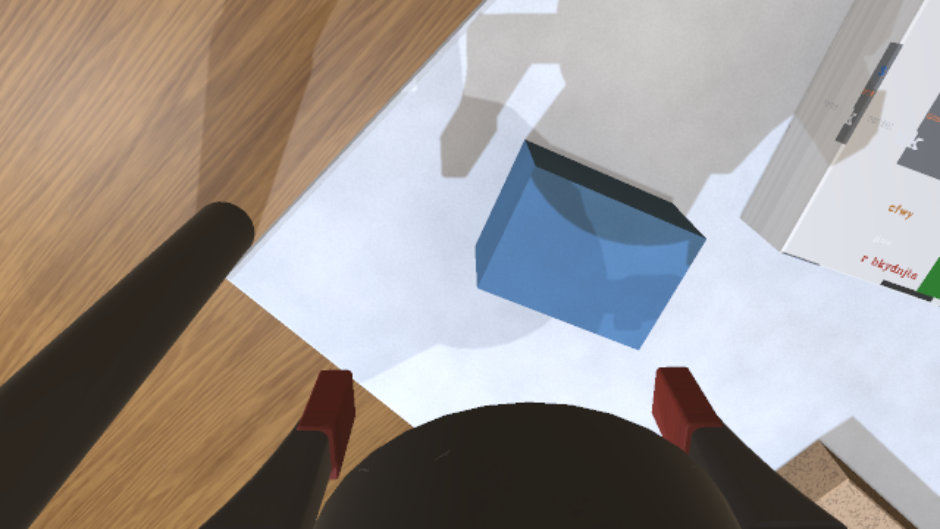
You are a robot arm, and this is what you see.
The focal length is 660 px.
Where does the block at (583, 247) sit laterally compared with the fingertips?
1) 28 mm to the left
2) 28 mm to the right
2
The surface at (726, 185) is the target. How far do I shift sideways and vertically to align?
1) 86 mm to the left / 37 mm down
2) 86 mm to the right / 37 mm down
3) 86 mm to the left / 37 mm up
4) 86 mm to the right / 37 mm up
4
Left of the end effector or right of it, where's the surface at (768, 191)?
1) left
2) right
2
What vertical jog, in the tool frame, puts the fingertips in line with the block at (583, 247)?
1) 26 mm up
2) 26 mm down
1
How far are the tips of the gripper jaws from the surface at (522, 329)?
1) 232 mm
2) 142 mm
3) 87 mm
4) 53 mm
3
